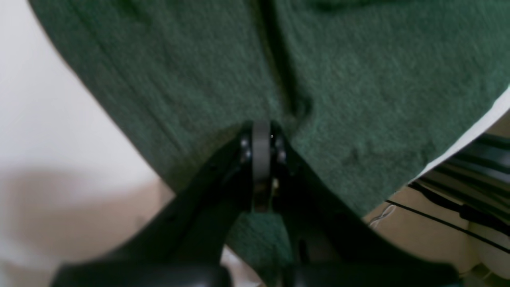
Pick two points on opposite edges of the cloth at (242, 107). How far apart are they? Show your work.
Physical span ≈ 21.7 cm
Edges: (104, 107), (489, 107)
Span in the image = 489 - 104 = 385 px
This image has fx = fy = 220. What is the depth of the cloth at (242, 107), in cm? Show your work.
Distance = focal length * physical span / span in the image = 220 * 21.7 / 385 = 12.4 cm
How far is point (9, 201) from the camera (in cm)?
10.1
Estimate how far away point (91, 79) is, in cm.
9.9
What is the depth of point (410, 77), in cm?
12.3
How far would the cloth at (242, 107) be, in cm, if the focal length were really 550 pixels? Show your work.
Distance = focal length * physical span / span in the image = 550 * 21.7 / 385 = 31.0 cm
